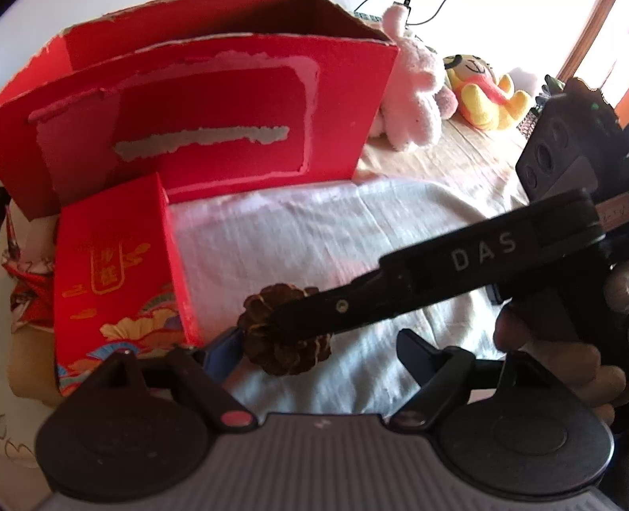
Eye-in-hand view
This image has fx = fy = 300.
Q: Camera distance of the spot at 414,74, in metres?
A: 0.231
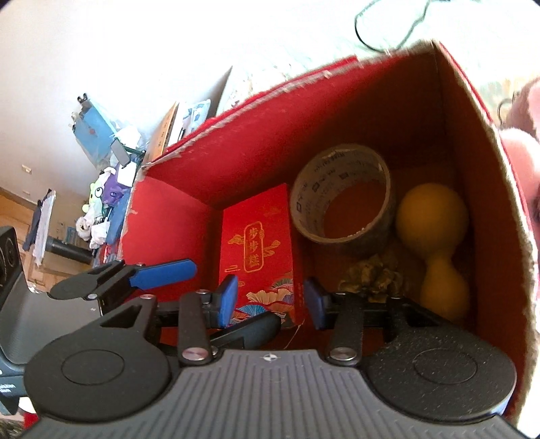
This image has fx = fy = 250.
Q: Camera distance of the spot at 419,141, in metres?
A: 0.166
